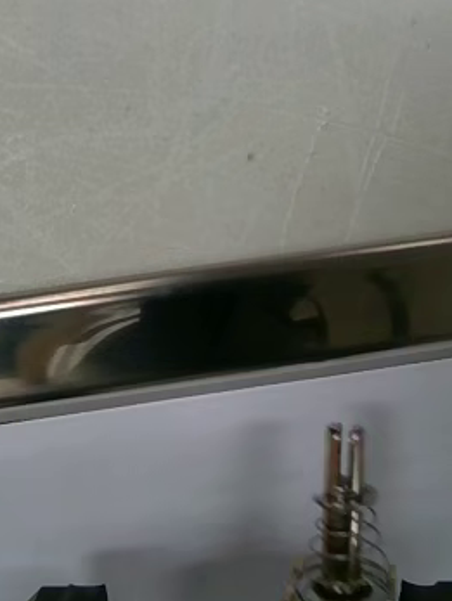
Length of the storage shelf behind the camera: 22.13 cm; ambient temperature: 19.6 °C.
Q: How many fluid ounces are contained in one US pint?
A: 16 US fluid ounces
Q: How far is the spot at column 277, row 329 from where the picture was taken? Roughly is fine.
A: The spot at column 277, row 329 sits about 10 centimeters away.
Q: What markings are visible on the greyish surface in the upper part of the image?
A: The greyish surface bears faint, pale scratches and scuff marks.
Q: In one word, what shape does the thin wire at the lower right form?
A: Spiral
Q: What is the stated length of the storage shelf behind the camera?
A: The stated length of the storage shelf is 22.13 cm.
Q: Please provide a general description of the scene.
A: A worn, greyish surface occupies the upper part of the image, and a glossy, reflective band crosses the middle at a slight slant. Below it is a pale, smooth area, with a metallic object consisting of two upright prongs and a coiled wire at the lower right. Small black parts, probably the tips of a gripper, are visible at the bottom edge.
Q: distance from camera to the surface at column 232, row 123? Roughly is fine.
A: The camera is 10 centimeters from the surface at column 232, row 123.
